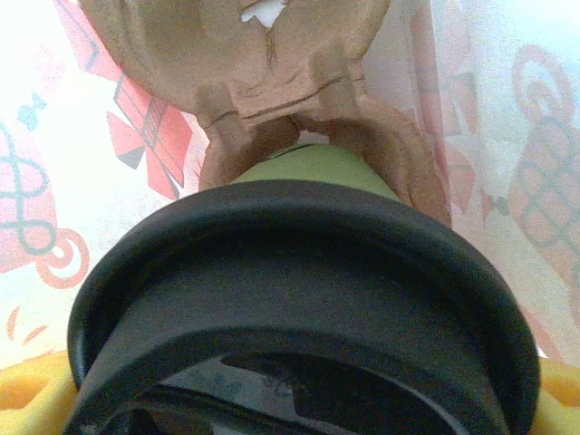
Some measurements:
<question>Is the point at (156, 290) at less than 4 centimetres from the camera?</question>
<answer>Nope.</answer>
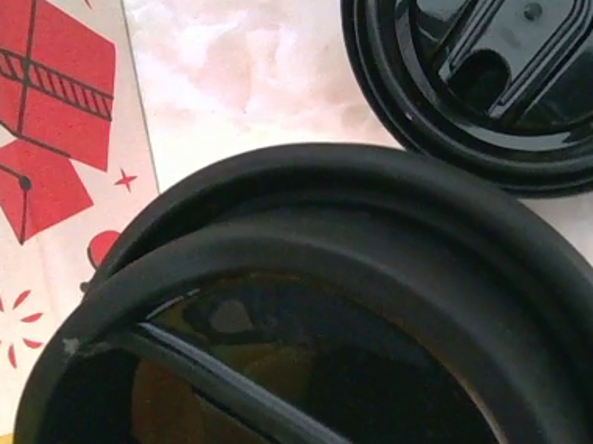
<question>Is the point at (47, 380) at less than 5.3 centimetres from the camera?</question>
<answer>Nope.</answer>
